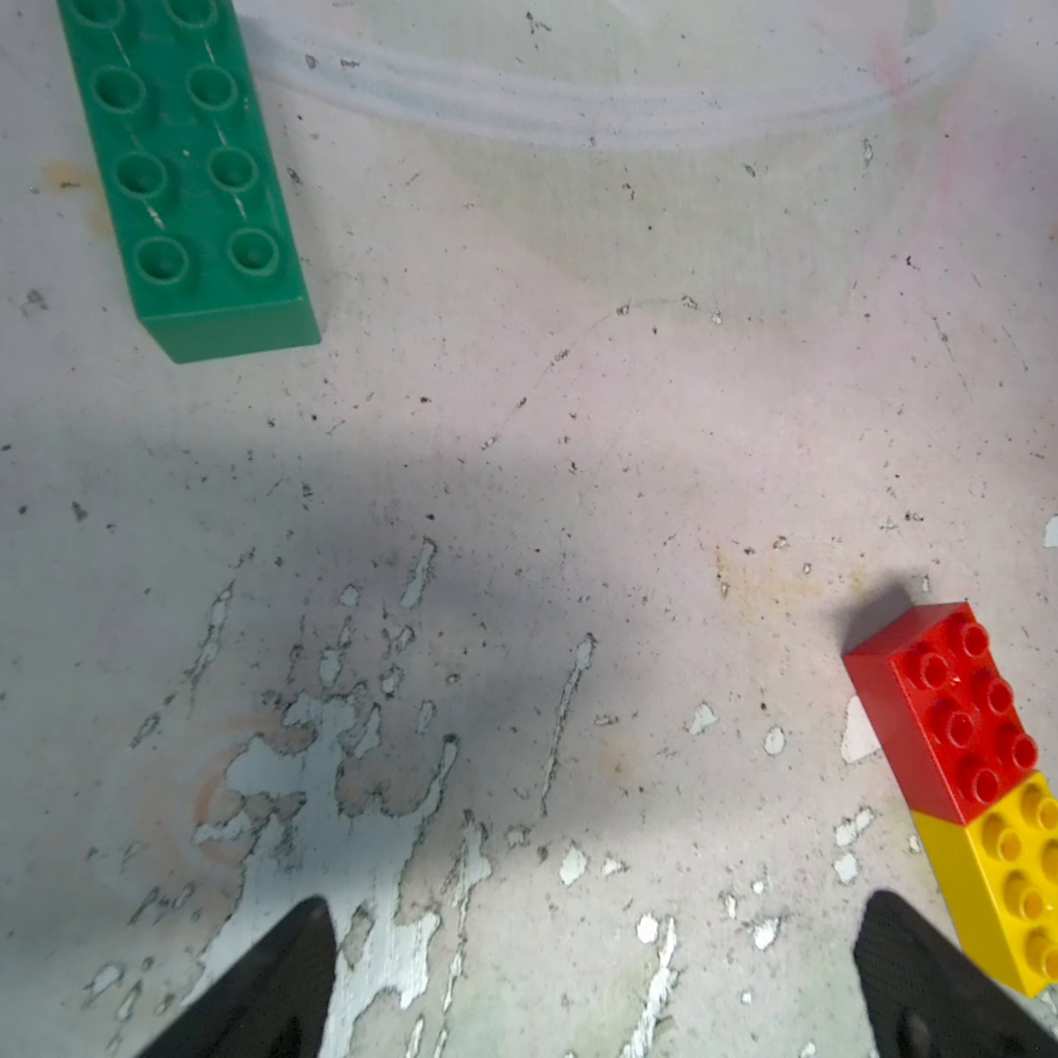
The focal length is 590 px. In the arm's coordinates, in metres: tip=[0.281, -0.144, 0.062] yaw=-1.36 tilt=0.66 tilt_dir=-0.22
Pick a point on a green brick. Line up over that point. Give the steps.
Green brick: pixel (213, 273)
Where the gripper would land: (530, 813)
Error right in the picture ≈ -0.070 m
Error up in the picture ≈ 0.108 m
Picture right, in the arm's axes = (cos(yaw), sin(yaw)) = (cos(-1.36), sin(-1.36)) = (0.209, -0.978)
Picture up, in the arm's axes = (-sin(yaw), cos(yaw)) = (0.978, 0.209)
Move = error right × picture right + error up × picture up = -0.070 × (0.209, -0.978) + 0.108 × (0.978, 0.209) = (0.091, 0.091) m
Target = tip + move = (0.281, -0.144) + (0.091, 0.091) = (0.372, -0.053) m
Length of the move = √(0.091² + 0.091²) = 0.129 m
Already lined up (within 0.02 m)? 0.129 ≥ 0.02, so no
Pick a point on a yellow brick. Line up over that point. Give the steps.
Yellow brick: pixel (1007, 865)
Where the gripper would land: (530, 813)
Error right in the picture ≈ 0.126 m
Error up in the picture ≈ -0.018 m
Picture right, in the arm's axes = (cos(yaw), sin(yaw)) = (cos(-1.36), sin(-1.36)) = (0.209, -0.978)
Picture up, in the arm's axes = (-sin(yaw), cos(yaw)) = (0.978, 0.209)
Move = error right × picture right + error up × picture up = 0.126 × (0.209, -0.978) + (-0.018) × (0.978, 0.209) = (0.009, -0.127) m
Target = tip + move = (0.281, -0.144) + (0.009, -0.127) = (0.290, -0.271) m
Length of the move = √(0.009² + (-0.127)²) = 0.127 m
Already lined up (within 0.02 m)? 0.127 ≥ 0.02, so no
